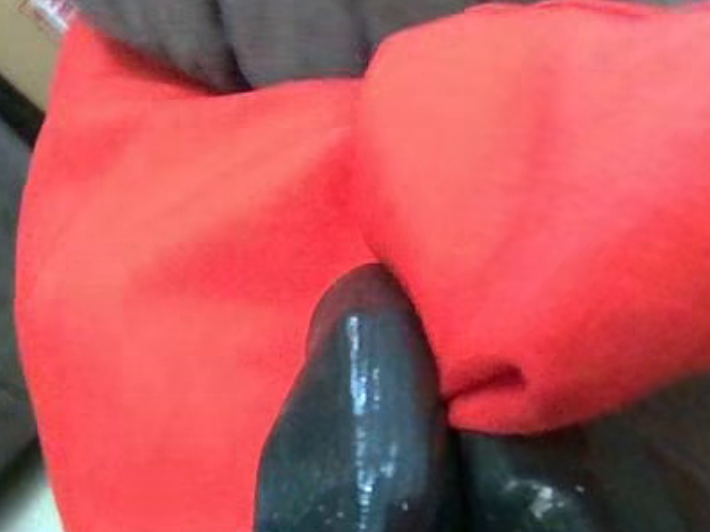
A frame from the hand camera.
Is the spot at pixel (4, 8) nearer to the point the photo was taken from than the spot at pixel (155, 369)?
No
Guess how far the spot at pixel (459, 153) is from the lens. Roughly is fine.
3 in
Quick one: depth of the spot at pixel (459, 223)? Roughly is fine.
3 in
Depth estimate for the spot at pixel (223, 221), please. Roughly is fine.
5 in
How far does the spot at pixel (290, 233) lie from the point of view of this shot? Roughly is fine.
5 in
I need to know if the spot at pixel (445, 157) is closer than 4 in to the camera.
Yes
